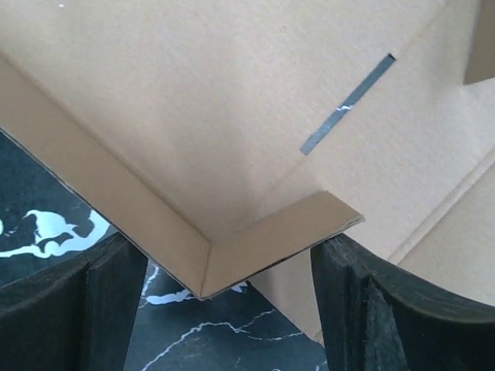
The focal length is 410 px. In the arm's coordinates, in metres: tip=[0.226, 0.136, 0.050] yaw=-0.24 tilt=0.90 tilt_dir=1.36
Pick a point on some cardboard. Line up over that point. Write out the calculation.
Cardboard: at (168, 73)
Spot straight below the gripper: (231, 226)
Gap right in the image ~ -0.028 m
Gap up in the image ~ 0.067 m
Image right, in the arm's axes = (cos(yaw), sin(yaw)) = (cos(-0.24), sin(-0.24)) = (0.971, -0.238)
Image up, in the arm's axes = (-sin(yaw), cos(yaw)) = (0.238, 0.971)
Move = gap right * image right + gap up * image up = -0.028 * (0.971, -0.238) + 0.067 * (0.238, 0.971) = (-0.011, 0.072) m
Goal = tip + move = (0.226, 0.136) + (-0.011, 0.072) = (0.215, 0.208) m
Length of the move = sqrt((-0.011)**2 + 0.072**2) = 0.073 m
Already lined up (within 0.02 m)? 0.073 >= 0.02, so no
